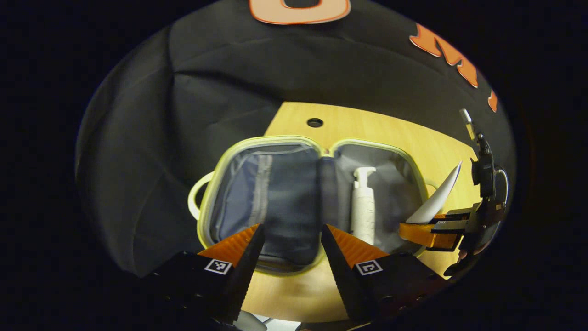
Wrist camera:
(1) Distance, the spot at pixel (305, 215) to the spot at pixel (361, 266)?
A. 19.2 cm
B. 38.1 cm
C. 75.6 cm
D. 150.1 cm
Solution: A
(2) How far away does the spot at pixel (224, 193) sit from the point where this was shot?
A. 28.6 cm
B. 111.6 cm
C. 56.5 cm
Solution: A
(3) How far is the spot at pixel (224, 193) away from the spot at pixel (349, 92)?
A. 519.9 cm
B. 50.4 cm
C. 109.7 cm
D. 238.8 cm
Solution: B
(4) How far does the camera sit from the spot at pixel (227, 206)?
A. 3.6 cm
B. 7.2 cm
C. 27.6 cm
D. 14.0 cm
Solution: C
